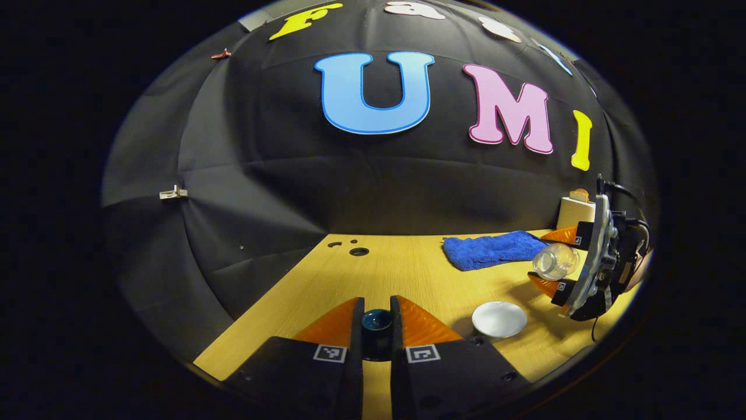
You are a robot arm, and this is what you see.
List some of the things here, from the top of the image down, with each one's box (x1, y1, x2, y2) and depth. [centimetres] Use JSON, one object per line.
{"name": "blue letter U", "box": [315, 52, 435, 134], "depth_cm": 41.4}
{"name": "blue cloth", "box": [443, 231, 546, 271], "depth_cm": 41.4}

